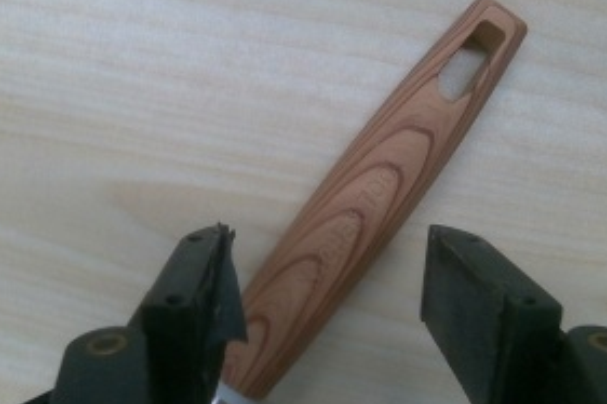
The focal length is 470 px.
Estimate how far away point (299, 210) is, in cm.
14.2
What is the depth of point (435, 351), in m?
0.145
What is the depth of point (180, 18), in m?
0.138
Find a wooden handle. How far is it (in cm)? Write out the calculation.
Location: (372, 186)
Opposite edges: (227, 383), (507, 10)
Size in pixels = sqrt((507 - 227)^2 + (383 - 10)^2) = 466 px
Actual size ≈ 12.6 cm
Distance from the camera = focal length * actual size / size in pixels = 470 * 12.6 / 466 = 12.7 cm
